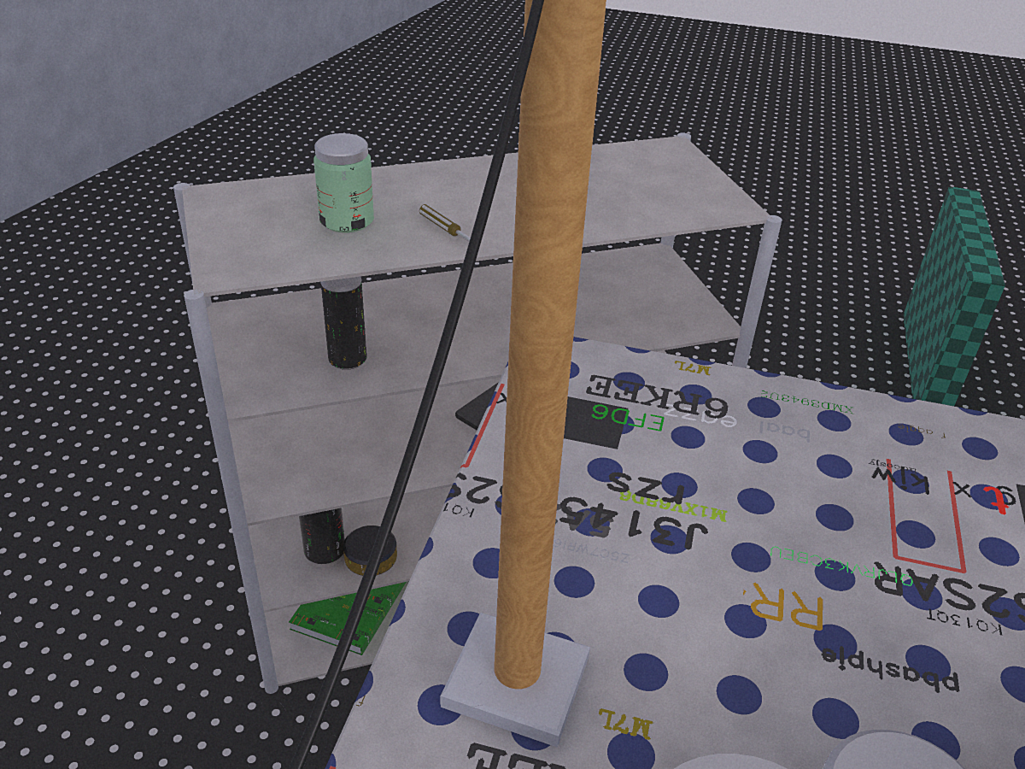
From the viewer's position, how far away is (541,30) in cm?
31.7

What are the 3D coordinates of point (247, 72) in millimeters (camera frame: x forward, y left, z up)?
(3463, 961, 1131)

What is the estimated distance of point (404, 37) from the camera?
4.098m

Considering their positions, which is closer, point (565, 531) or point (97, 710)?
point (565, 531)

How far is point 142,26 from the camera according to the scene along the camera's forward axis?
2.973 metres

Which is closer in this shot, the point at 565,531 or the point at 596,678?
the point at 596,678

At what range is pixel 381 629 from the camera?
1.678m

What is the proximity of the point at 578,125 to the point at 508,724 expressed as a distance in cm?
34.5

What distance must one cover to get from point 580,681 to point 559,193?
0.326 m

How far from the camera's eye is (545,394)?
0.410 m

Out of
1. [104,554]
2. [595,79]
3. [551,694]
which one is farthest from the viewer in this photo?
[104,554]

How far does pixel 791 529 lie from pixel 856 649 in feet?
0.335

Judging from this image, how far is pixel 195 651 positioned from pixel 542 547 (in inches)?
52.74

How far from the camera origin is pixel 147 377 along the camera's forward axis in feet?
7.254

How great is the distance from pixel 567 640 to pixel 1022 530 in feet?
1.150

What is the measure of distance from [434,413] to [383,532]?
1277 mm

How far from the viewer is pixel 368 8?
13.125ft

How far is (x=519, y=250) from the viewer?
37.3 centimetres

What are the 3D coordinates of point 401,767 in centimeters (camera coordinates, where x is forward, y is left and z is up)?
(52.0, 6.1, -20.8)

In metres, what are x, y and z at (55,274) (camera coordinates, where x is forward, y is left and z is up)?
(2.534, 1.213, 0.291)

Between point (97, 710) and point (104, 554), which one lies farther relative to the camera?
point (104, 554)

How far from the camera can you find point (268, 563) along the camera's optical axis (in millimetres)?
1537

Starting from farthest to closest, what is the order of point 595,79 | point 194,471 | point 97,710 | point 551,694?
point 194,471 → point 97,710 → point 551,694 → point 595,79
